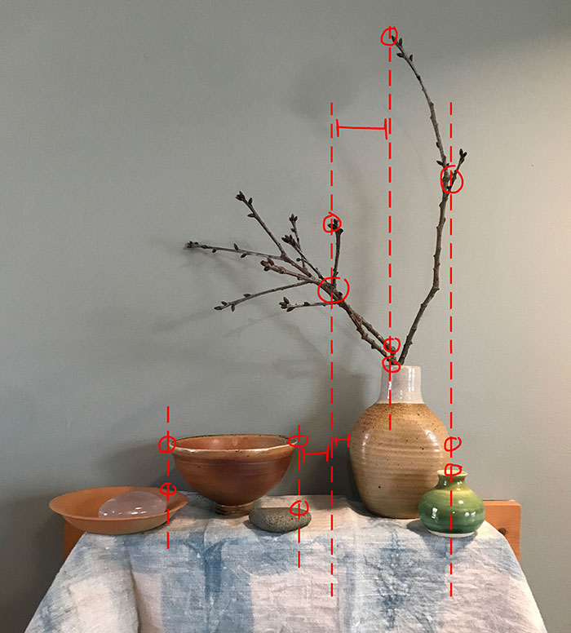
Query: In this picture, how far from the camera is the tall ceramic vase at [397, 447] in m? Return JSON.
Result: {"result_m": 1.28}
Query: In this picture, how far from the camera is the green glazed vase at [458, 507] in m? Return JSON.
Result: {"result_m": 1.20}
Query: In this picture, how far from the camera is the terracotta shallow dish at [97, 497] in m? Return JSON.
Result: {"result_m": 1.34}
Query: In this picture, how far from the camera is the smooth gray stone in m? Return JSON.
Result: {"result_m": 1.23}
Query: In this picture, how far from the camera is the point at [219, 60] in m? Return JSON.
Result: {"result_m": 1.45}
Query: In this picture, how far from the camera is the point at [95, 364] in m? Return JSON.
Result: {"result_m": 1.41}
Query: Distance of the point at [363, 202] from the lens in m? Return JSON.
Result: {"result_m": 1.44}
